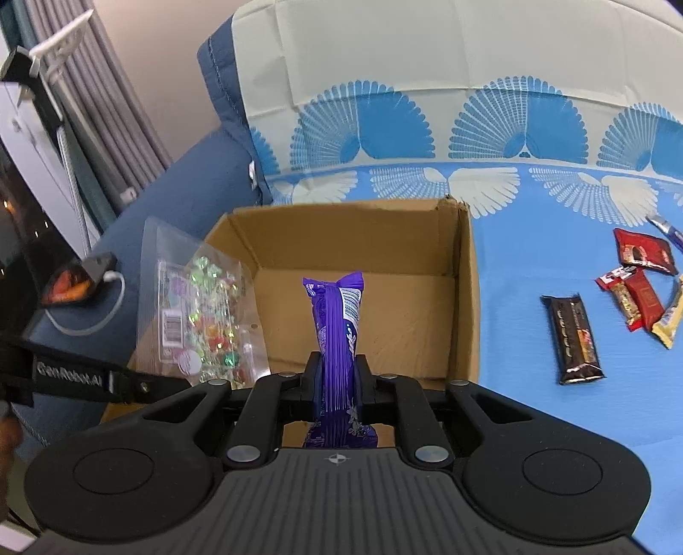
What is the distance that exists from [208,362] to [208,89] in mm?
554

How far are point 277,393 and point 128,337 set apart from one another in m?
0.318

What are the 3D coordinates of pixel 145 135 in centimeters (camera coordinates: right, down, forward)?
(-59.4, -46.0, 77.8)

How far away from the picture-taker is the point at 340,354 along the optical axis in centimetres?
12.8

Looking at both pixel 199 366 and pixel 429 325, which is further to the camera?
pixel 429 325

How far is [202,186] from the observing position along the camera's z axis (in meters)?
0.469

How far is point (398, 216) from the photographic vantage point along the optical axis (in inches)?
12.18

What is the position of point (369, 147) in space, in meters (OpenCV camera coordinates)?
(0.056, -0.247, 0.534)

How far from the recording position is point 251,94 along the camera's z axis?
0.496 m

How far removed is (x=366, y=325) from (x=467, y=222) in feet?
0.489

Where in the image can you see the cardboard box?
(465, 299)

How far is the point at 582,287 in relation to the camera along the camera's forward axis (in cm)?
30.8

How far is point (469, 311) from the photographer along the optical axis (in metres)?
0.217

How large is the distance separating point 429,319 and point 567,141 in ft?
1.417

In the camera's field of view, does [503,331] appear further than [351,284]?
Yes

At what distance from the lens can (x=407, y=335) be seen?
0.315 meters

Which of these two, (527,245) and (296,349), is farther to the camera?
(527,245)

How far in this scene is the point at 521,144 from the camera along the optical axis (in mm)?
450
